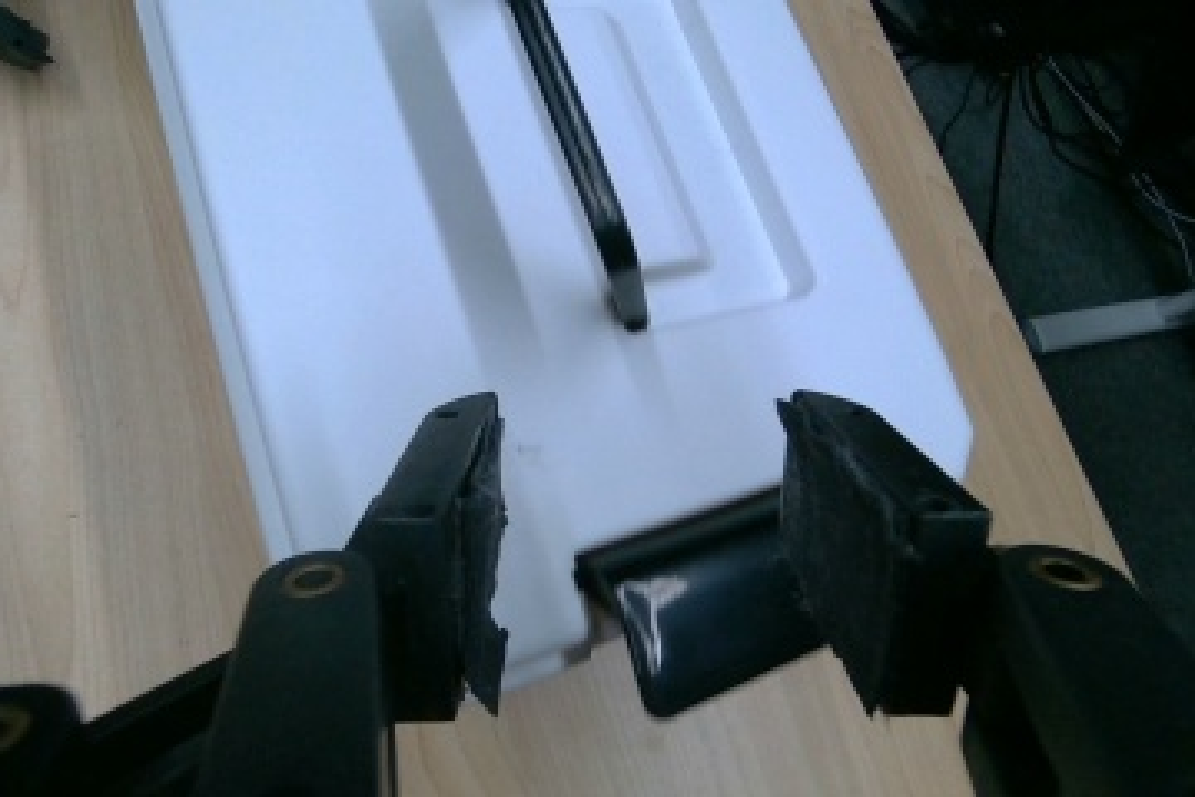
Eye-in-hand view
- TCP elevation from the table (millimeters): 189
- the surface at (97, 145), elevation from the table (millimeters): 0
